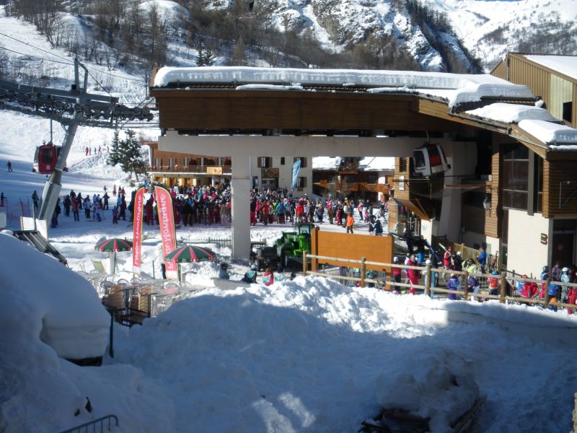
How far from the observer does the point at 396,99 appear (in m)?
19.9

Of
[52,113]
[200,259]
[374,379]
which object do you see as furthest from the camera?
[52,113]

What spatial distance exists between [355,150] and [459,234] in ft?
16.4

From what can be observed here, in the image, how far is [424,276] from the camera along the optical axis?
17.8m

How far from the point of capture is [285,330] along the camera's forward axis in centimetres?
1028

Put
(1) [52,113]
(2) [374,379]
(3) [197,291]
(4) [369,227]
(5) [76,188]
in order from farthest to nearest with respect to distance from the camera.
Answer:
1. (5) [76,188]
2. (4) [369,227]
3. (1) [52,113]
4. (3) [197,291]
5. (2) [374,379]

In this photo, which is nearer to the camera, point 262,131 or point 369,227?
point 262,131

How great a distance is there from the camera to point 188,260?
49.2 ft

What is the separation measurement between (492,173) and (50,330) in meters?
15.8

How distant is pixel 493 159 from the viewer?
750 inches

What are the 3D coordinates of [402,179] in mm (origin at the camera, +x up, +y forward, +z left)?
(1502, 24078, -4595)

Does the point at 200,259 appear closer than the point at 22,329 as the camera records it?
No

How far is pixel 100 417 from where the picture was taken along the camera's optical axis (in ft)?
19.4

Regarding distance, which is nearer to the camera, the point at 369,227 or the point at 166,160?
the point at 369,227

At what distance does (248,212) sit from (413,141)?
654cm

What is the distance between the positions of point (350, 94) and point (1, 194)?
22273 mm

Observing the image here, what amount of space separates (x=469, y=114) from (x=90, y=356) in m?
13.3

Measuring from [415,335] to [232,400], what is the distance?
5.23 m

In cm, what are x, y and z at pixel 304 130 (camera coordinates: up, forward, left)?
(308, 2147, -56)

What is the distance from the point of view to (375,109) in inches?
787

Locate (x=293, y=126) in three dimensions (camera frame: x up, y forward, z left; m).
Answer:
(2.97, 19.70, -0.16)

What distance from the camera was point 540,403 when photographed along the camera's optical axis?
30.1ft

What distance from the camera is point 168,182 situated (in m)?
53.6
